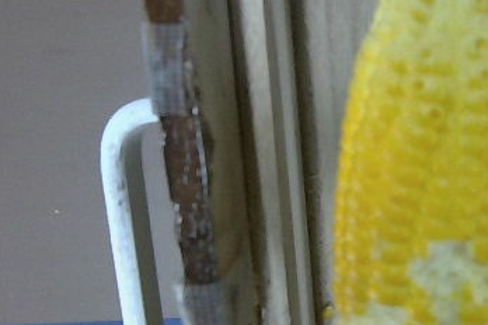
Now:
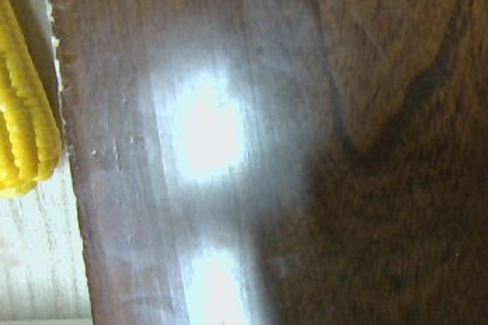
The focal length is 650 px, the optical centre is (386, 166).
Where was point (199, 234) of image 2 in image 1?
out of view
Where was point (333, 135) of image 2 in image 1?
out of view
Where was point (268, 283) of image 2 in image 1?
out of view
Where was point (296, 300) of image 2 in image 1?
out of view
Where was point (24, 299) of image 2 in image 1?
out of view
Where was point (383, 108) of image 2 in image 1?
out of view
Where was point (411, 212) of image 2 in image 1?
out of view
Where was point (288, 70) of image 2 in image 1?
out of view
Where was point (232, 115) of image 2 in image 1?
out of view
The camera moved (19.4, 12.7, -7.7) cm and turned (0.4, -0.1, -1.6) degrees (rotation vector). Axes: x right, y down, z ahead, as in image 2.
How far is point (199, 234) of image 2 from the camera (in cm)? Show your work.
In image 1: out of view, so can't triangulate
Depth ≈ 22.2 cm
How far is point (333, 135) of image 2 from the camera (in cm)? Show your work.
In image 1: out of view, so can't triangulate
Depth ≈ 21.5 cm
